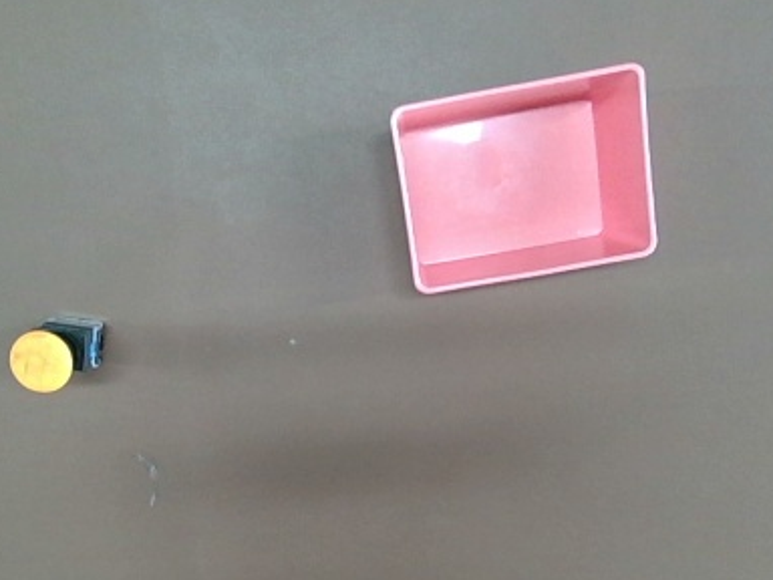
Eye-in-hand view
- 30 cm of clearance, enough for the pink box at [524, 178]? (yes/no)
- yes
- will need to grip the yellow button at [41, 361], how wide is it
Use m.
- 0.039 m
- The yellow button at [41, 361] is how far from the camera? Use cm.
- 47.5 cm
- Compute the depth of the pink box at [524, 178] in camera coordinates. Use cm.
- 51.4 cm
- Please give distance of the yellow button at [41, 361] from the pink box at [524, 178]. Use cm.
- 33.2 cm
